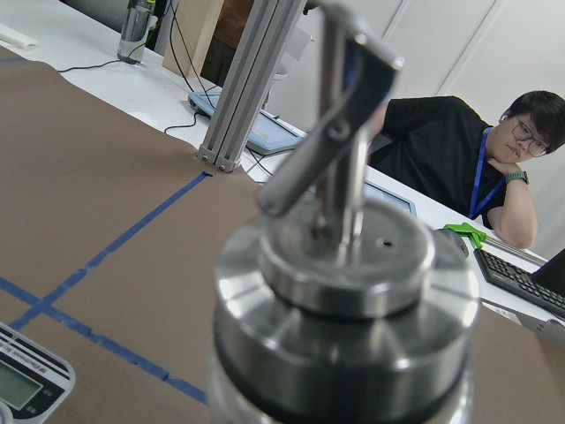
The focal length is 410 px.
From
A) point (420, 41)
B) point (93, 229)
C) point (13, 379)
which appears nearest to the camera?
point (13, 379)

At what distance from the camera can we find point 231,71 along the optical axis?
60.6 cm

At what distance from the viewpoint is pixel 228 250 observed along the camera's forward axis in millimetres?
163

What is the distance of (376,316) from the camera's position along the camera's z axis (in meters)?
0.135

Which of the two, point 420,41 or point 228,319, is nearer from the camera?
point 228,319

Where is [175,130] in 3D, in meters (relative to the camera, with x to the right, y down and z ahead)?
(-0.260, -0.193, 0.980)

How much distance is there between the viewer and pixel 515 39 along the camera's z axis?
2.152 metres

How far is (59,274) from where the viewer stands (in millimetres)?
392

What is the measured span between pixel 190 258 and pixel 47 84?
43.6 cm

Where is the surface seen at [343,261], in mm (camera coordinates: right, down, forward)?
(21, 18, 142)

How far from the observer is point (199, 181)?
632 mm

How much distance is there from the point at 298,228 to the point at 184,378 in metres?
0.262

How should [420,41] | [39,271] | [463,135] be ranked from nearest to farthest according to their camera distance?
[39,271]
[463,135]
[420,41]

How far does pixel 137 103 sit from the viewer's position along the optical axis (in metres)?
1.008

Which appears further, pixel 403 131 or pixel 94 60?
pixel 403 131

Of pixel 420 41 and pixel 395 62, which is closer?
pixel 395 62

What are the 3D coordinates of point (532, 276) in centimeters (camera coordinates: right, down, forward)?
(47.2, 12.6, 77.1)

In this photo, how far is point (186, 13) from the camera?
4.034ft

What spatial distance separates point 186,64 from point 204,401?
3.765 ft

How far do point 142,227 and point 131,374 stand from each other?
199 mm

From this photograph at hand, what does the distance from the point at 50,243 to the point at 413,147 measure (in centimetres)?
132.7

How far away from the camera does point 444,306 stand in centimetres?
14.3

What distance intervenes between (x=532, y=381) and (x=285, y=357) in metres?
0.601
